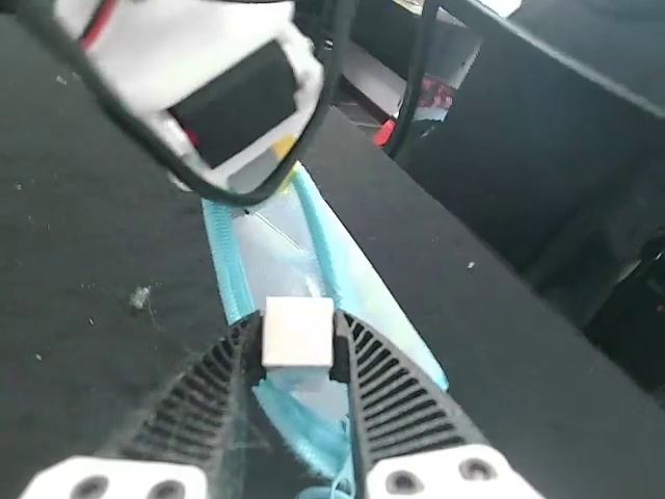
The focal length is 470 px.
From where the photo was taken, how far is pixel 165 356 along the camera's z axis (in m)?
0.247

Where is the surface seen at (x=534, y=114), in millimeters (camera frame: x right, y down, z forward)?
(282, -174, 642)

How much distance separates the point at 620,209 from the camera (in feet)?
1.978

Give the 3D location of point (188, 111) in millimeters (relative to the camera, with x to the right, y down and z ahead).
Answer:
(-30, -29, 103)

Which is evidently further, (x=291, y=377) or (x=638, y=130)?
(x=638, y=130)

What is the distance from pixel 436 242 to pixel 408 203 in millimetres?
52

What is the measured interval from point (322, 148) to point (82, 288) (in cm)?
26.9

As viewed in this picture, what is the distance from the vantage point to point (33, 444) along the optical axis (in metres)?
0.197

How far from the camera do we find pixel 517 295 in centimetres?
40.9

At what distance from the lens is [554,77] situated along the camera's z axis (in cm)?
61.9

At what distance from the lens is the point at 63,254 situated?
0.266 m

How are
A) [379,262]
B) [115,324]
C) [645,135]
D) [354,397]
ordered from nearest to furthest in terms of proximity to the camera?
1. [354,397]
2. [115,324]
3. [379,262]
4. [645,135]

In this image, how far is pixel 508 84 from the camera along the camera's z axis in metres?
0.664

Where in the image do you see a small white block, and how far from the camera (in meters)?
(298, 331), 0.123 meters

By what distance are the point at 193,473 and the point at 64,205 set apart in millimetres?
266

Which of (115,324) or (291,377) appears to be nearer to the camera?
(291,377)

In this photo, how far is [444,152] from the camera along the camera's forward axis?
0.746m

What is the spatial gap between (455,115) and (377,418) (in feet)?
2.309
